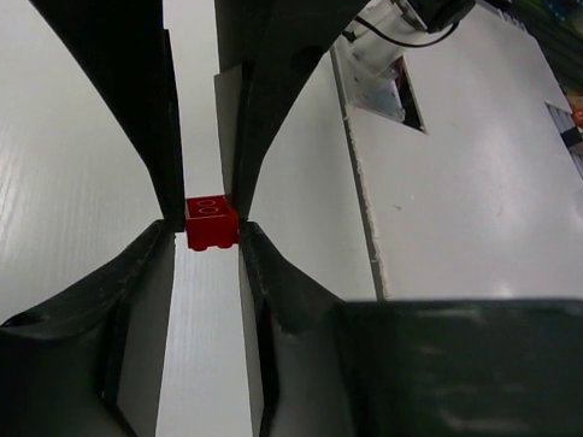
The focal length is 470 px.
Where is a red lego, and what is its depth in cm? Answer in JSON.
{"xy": [212, 219], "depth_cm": 14.2}
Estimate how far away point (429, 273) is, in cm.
45.7
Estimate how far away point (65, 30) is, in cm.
8.1
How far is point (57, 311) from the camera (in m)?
0.08
